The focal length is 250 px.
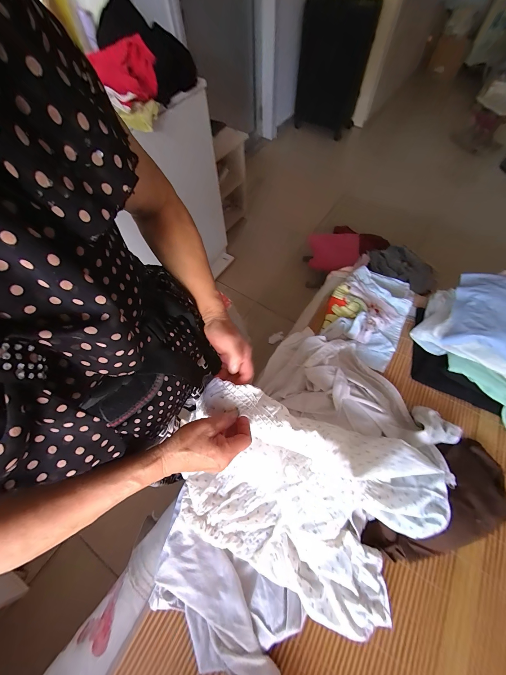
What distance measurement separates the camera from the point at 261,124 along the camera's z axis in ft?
6.712

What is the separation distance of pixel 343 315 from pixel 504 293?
0.339 metres

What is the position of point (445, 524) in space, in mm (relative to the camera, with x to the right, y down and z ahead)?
(344, 335, 440)

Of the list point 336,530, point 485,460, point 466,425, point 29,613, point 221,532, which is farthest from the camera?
point 29,613

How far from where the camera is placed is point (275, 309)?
1.322 metres

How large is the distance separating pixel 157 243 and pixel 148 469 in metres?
0.281

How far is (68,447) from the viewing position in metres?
0.188

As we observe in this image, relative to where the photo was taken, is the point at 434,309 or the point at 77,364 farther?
the point at 434,309

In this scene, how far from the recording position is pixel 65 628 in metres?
0.818

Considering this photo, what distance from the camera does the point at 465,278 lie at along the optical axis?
0.607 meters

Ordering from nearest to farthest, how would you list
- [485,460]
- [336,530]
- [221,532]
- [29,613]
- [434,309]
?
1. [336,530]
2. [221,532]
3. [485,460]
4. [434,309]
5. [29,613]

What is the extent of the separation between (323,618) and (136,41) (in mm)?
1392

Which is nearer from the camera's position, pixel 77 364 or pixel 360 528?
pixel 77 364

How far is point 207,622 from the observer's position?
0.413 meters

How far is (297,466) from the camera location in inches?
17.99

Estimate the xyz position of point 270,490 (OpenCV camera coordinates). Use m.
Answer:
(0.032, 0.280, 0.453)

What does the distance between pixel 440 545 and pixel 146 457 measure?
555 mm

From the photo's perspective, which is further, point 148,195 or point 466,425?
point 466,425

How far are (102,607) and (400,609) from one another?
0.543 m

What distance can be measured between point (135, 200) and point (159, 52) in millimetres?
901

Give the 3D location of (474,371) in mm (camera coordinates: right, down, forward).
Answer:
(496, 78, 555)

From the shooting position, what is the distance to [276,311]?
4.295 ft

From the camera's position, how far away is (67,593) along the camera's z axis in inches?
34.35
